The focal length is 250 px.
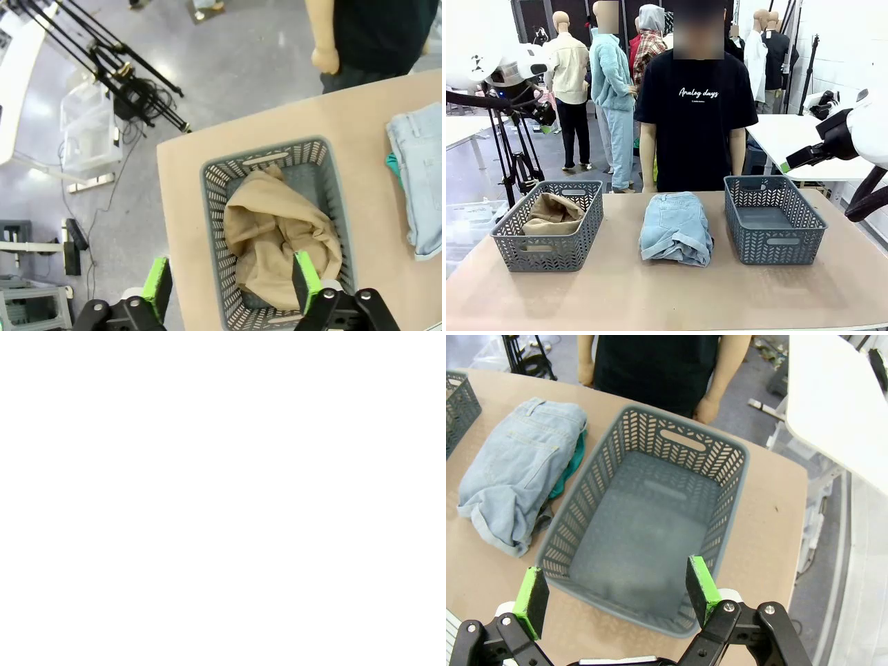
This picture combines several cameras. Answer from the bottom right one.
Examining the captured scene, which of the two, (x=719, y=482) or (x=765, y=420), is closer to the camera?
(x=719, y=482)

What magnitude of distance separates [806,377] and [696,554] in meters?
0.756

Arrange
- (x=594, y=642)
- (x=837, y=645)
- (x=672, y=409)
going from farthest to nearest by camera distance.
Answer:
1. (x=837, y=645)
2. (x=672, y=409)
3. (x=594, y=642)

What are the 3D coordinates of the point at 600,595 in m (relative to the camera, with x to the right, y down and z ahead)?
(-0.108, 0.147, 0.381)

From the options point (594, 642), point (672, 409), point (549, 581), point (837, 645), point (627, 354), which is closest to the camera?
point (549, 581)

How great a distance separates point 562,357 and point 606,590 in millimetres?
2155

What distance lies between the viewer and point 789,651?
0.068m

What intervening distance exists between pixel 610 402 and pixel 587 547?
1.101 feet

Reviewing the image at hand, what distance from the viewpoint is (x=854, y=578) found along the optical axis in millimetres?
1256

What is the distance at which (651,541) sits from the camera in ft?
1.411

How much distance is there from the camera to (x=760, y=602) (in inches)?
16.22

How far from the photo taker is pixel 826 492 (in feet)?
4.845

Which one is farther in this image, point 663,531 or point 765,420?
point 765,420

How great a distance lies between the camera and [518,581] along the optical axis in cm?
37.6

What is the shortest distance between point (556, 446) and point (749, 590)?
427 mm

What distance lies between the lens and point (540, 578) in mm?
114

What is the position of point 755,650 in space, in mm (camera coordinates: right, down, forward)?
(38, 62, 90)

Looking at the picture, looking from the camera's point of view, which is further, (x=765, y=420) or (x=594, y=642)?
(x=765, y=420)

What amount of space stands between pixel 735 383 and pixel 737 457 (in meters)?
1.825

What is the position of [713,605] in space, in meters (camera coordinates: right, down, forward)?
(0.019, 0.041, 0.095)

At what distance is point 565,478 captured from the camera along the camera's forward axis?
45.1 cm

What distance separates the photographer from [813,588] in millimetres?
1333

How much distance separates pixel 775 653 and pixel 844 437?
799 millimetres
